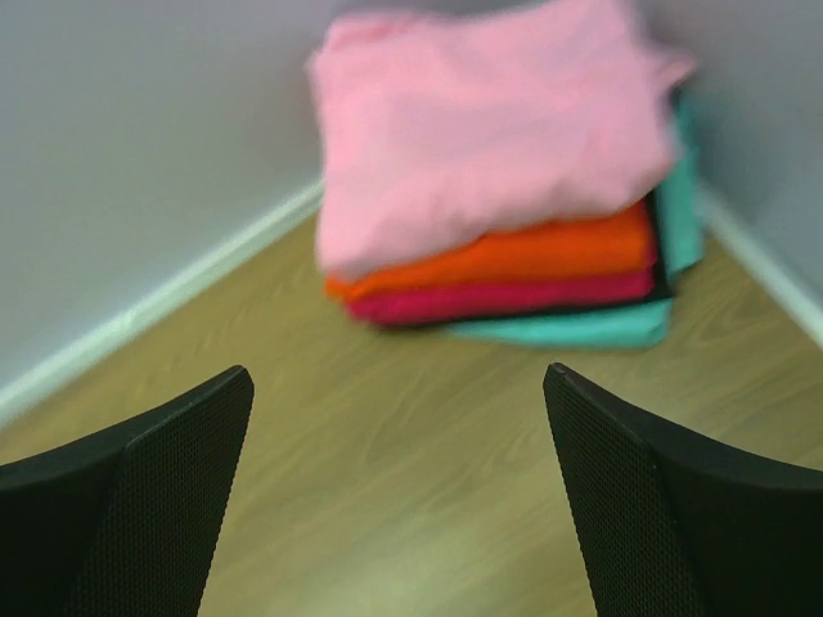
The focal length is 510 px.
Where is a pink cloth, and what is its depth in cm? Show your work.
Position in the image: (467, 127)
Edge pixels: (325, 147), (669, 126)
Apparent span = sqrt((669 - 325)^2 + (147 - 126)^2) = 345 px
Actual span ≈ 22.8 cm
Depth = focal length * actual span / apparent span = 510 * 22.8 / 345 = 33.7 cm
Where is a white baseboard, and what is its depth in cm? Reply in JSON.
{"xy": [75, 359], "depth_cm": 54.9}
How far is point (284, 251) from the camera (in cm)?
49.7
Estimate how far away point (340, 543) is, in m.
0.379
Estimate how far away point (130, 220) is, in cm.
46.3
